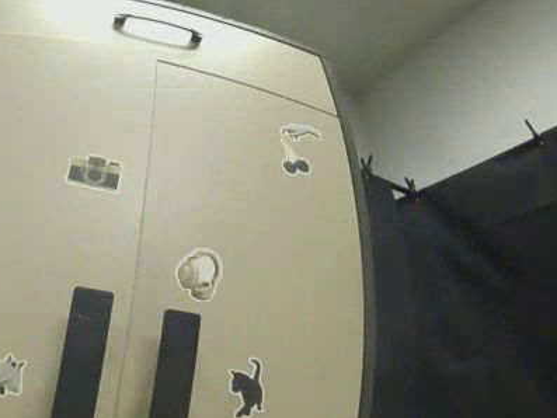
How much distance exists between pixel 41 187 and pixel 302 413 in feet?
1.067

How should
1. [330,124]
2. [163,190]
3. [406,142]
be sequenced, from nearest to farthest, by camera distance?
[163,190] → [330,124] → [406,142]

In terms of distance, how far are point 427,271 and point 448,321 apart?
171mm

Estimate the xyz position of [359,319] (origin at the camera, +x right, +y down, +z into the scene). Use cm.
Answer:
(9.0, 11.9, 45.1)

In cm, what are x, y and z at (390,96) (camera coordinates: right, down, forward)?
(61.7, -63.3, 218.0)

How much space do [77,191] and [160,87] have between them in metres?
0.186

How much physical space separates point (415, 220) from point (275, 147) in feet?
3.110

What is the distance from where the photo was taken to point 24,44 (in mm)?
424

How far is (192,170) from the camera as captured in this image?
1.418ft

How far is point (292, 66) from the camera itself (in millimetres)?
627

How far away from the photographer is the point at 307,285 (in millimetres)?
436

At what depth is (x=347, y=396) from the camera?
40.5 centimetres

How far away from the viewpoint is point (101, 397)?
0.282m

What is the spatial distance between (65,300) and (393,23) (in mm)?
2136

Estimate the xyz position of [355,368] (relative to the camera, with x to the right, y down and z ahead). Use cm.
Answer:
(8.8, 16.8, 42.3)

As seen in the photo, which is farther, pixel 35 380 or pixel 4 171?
pixel 4 171

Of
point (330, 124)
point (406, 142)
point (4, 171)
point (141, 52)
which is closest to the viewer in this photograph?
point (4, 171)

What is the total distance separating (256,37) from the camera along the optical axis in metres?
0.631

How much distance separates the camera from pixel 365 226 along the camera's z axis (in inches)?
19.97

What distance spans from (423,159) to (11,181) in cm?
178.6

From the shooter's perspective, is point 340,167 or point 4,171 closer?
point 4,171

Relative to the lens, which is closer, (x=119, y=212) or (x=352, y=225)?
(x=119, y=212)

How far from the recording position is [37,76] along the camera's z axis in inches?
15.90
